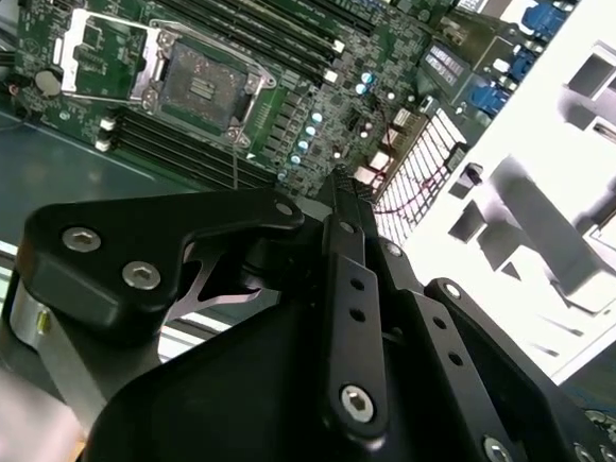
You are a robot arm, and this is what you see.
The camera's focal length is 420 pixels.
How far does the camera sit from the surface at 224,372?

~2.6 in

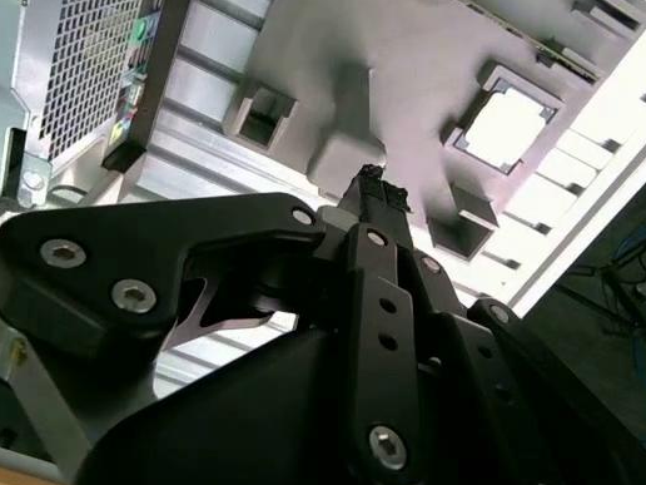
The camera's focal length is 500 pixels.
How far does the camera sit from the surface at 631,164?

~14.3 in

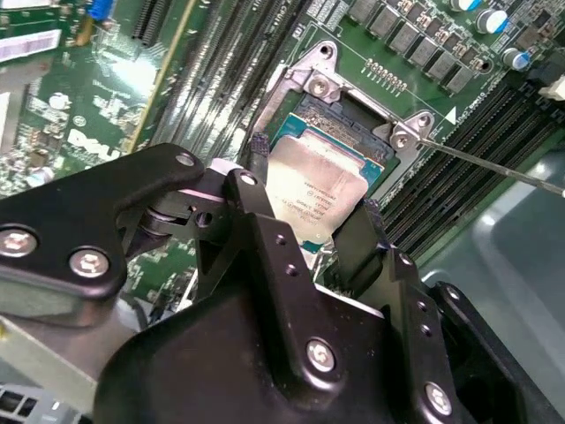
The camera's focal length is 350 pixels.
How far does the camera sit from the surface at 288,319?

~2.5 in

